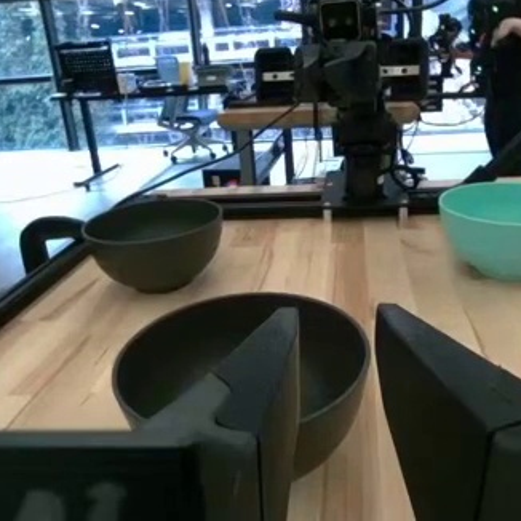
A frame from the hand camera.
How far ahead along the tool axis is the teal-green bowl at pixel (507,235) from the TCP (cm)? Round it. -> ~36 centimeters
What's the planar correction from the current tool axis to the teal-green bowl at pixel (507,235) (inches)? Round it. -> 8 inches right; 4 inches down
